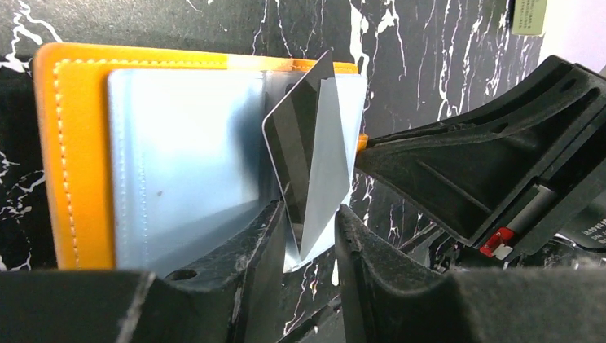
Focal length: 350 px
The spot at pixel (x=573, y=85) is how far from the camera in meters? Answer in JSON. Answer: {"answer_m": 0.15}
Say the depth of the spot at pixel (x=194, y=85). Report lengths in meters. Answer in JSON. Answer: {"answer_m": 0.10}
Give me the range from the camera to the spot at pixel (x=395, y=32). Report lengths in meters. Answer in JSON. Answer: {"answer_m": 0.22}
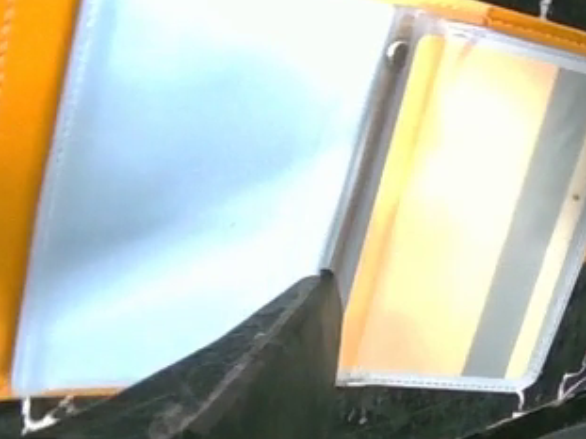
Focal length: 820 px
The spot at pixel (x=249, y=108) is how far from the camera in meters? Answer in JSON. Answer: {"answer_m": 0.18}
Say the depth of the spot at pixel (x=121, y=402). Report lengths in meters. Answer in JSON. Answer: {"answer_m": 0.09}
Give me the range from the camera to the spot at pixel (x=502, y=100). Report lengths in meters. Answer in JSON. Answer: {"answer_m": 0.18}
